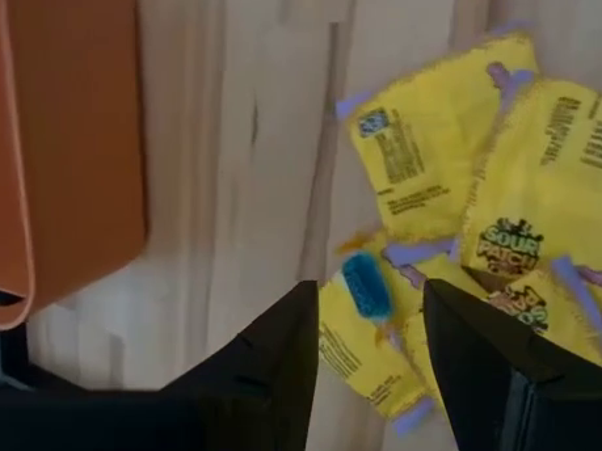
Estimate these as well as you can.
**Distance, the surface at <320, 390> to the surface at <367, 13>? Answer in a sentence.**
The straight-line distance between the surface at <320, 390> and the surface at <367, 13> is 188 mm.

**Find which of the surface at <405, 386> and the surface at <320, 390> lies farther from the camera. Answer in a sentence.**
Between the surface at <405, 386> and the surface at <320, 390>, the one lying at greater depth is the surface at <320, 390>.

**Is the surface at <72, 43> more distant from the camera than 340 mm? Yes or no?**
no

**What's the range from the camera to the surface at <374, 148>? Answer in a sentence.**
The camera is separated from the surface at <374, 148> by 179 mm.

